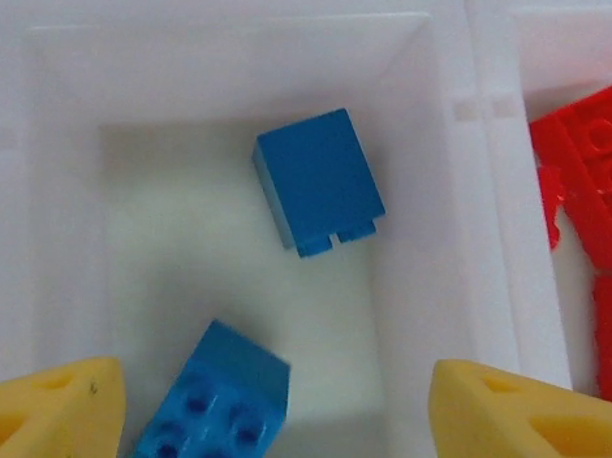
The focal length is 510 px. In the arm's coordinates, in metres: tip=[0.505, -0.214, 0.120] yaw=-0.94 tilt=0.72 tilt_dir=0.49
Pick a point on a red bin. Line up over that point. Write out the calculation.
Red bin: pixel (505, 24)
Where the gripper would land: (246, 324)
Error right in the image ≈ 0.062 m
Error up in the image ≈ 0.080 m
Image right, in the arm's axes = (cos(yaw), sin(yaw)) = (cos(-0.94), sin(-0.94)) = (0.590, -0.808)
Image up, in the arm's axes = (-sin(yaw), cos(yaw)) = (0.808, 0.590)
Move = error right × image right + error up × image up = 0.062 × (0.590, -0.808) + 0.080 × (0.808, 0.590) = (0.101, -0.003) m
New position = tip + move = (0.505, -0.214) + (0.101, -0.003) = (0.606, -0.217) m
Distance to move = √(0.101² + (-0.003)²) = 0.101 m
Lined up already (within 0.02 m)? 0.101 ≥ 0.02, so no
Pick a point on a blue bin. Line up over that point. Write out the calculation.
Blue bin: pixel (11, 204)
Where the gripper would land: (246, 324)
Error right in the image ≈ -0.058 m
Error up in the image ≈ 0.030 m
Image right, in the arm's axes = (cos(yaw), sin(yaw)) = (cos(-0.94), sin(-0.94)) = (0.590, -0.808)
Image up, in the arm's axes = (-sin(yaw), cos(yaw)) = (0.808, 0.590)
Move = error right × image right + error up × image up = -0.058 × (0.590, -0.808) + 0.030 × (0.808, 0.590) = (-0.010, 0.065) m
New position = tip + move = (0.505, -0.214) + (-0.010, 0.065) = (0.495, -0.149) m
Distance to move = √((-0.010)² + 0.065²) = 0.066 m
Lined up already (within 0.02 m)? 0.066 ≥ 0.02, so no
